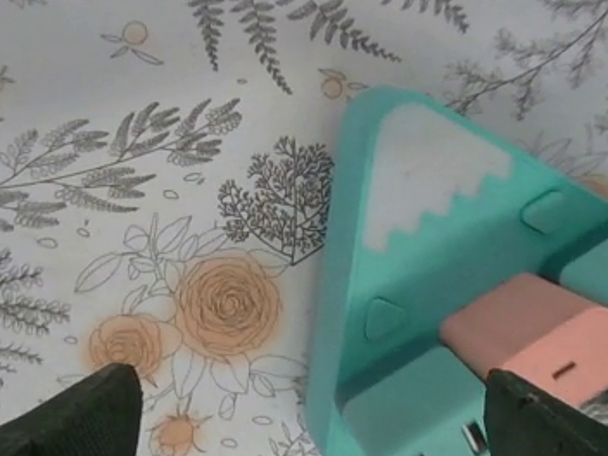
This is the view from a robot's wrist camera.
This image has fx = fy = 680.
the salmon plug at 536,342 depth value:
7.6 inches
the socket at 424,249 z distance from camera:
8.8 inches
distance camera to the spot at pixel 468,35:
10.5 inches
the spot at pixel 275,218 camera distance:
10.2 inches
